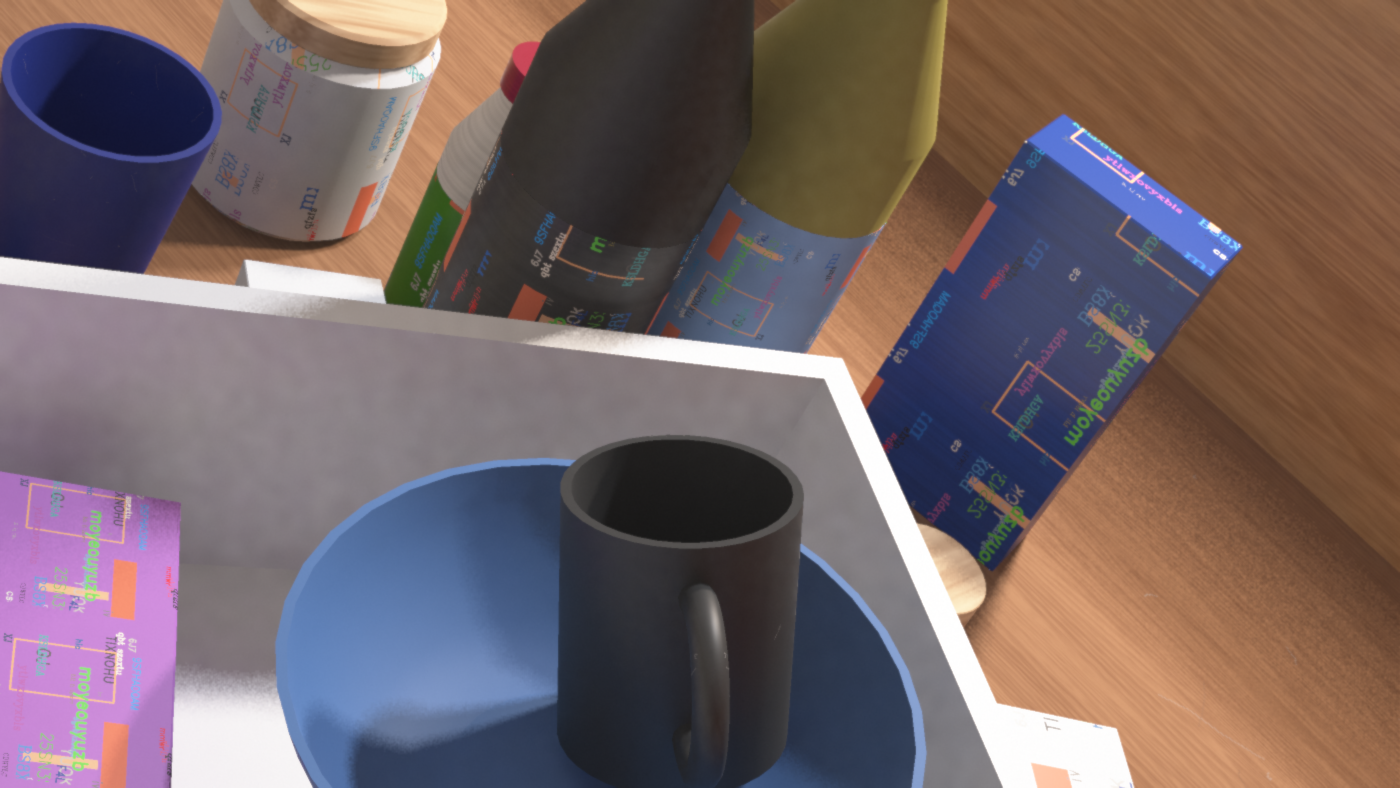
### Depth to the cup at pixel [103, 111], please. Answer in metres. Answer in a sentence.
From the lens, the cup at pixel [103, 111] is about 0.777 m away.

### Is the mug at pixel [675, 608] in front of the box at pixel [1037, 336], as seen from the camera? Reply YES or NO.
YES.

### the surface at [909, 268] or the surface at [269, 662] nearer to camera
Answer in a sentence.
Measured from the camera, the closer of the surface at [909, 268] and the surface at [269, 662] is the surface at [269, 662].

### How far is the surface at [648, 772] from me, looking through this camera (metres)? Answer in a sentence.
The distance from the camera to the surface at [648, 772] is 0.588 m.

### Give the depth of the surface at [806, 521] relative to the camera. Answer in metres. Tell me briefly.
The surface at [806, 521] sits 0.738 m from the camera.

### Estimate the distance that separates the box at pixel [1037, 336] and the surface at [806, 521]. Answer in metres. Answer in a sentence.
The distance from the box at pixel [1037, 336] to the surface at [806, 521] is 0.156 m.

